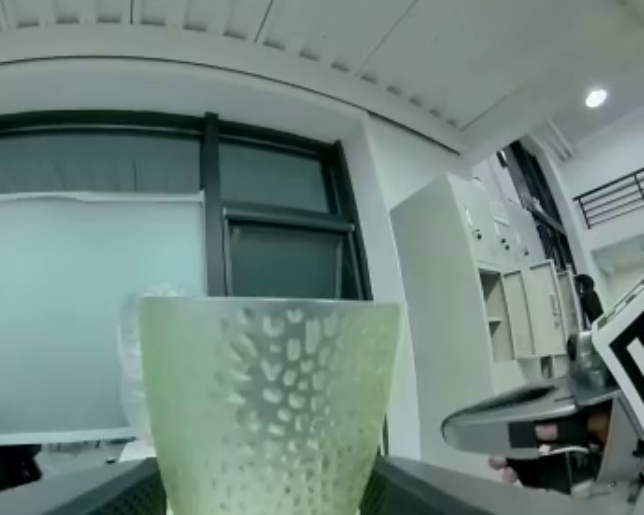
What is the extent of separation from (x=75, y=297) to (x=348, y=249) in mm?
1555

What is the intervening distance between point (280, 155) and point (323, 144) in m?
0.346

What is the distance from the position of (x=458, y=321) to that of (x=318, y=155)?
4.919 ft

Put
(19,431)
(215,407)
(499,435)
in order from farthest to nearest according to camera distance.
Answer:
(19,431), (499,435), (215,407)

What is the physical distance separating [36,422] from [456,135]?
3567mm

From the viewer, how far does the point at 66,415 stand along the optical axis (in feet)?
2.527

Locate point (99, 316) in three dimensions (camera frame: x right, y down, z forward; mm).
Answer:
(-998, 232, 1006)

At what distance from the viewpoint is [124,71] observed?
1187 mm

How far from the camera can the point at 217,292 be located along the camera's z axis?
4.158 ft

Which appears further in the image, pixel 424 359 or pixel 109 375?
pixel 424 359

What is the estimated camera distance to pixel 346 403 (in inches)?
2.37

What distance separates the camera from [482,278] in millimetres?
1349

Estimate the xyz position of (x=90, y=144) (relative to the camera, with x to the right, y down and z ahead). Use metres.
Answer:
(-1.304, -0.746, 1.310)

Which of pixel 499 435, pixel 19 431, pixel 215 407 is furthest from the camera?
pixel 19 431

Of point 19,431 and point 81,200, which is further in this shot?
point 81,200

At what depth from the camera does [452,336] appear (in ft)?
4.084

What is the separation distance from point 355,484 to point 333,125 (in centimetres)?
213.4

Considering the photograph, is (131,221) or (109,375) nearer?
(109,375)

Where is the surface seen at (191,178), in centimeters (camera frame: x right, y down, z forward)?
(-74.7, -49.6, 155.9)

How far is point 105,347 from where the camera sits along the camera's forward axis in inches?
38.22

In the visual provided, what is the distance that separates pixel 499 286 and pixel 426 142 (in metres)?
1.437

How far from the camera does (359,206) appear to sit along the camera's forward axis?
1900 mm

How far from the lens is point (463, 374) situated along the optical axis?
1161 mm
